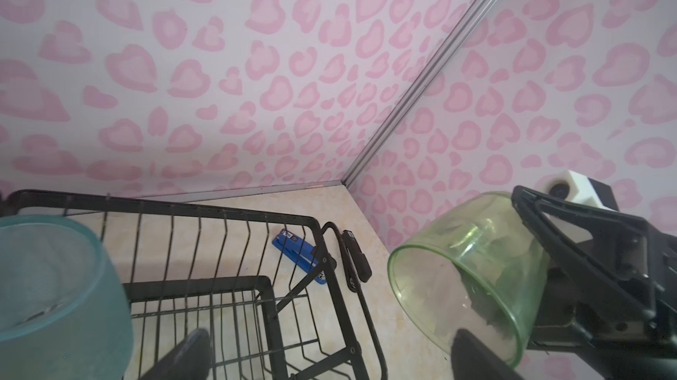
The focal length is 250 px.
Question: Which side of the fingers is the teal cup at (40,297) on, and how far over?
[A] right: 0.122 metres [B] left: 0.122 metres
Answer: [B]

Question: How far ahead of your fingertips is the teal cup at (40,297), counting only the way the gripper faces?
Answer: 0.020 metres

